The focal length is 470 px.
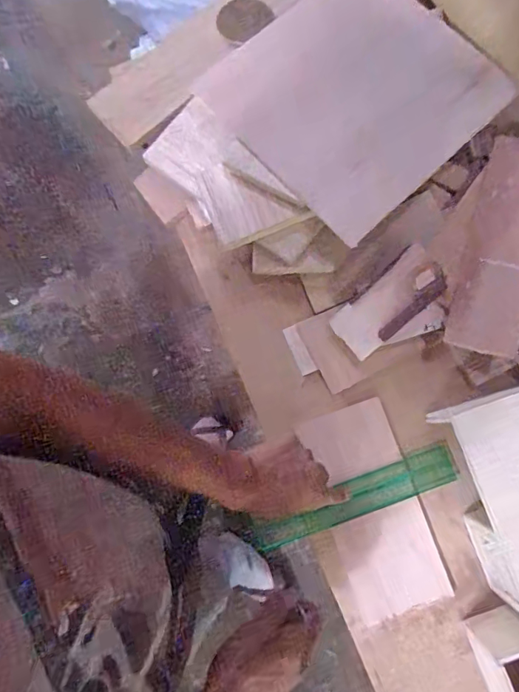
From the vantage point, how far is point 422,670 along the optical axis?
0.534 meters

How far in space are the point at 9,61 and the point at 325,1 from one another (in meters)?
1.578

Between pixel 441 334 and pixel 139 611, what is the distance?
44.2cm

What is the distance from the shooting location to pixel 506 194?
56.9cm

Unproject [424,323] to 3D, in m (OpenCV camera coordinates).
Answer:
(0.207, -0.027, 0.563)

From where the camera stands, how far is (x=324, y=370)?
0.602 meters

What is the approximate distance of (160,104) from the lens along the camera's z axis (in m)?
0.664

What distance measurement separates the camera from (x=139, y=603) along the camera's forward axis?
32.7 cm

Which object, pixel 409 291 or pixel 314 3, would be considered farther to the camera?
pixel 314 3

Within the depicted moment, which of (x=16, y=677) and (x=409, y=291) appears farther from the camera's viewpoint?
(x=409, y=291)

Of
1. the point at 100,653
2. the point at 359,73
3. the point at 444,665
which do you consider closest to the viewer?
the point at 100,653

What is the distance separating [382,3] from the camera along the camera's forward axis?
23.48 inches

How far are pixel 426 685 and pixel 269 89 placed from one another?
2.445 feet

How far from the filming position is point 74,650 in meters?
0.264

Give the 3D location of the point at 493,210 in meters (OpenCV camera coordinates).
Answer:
(0.299, -0.171, 0.573)

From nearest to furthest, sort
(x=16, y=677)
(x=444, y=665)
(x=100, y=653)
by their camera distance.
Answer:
(x=16, y=677) → (x=100, y=653) → (x=444, y=665)

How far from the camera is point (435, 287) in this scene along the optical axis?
531 mm

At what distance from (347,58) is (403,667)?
2.461ft

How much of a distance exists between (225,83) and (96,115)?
0.208m

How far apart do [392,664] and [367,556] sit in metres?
0.125

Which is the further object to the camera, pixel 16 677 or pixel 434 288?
pixel 434 288

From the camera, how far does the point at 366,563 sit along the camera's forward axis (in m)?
0.557

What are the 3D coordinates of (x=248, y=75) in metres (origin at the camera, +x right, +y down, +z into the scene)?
(-0.010, -0.340, 0.595)
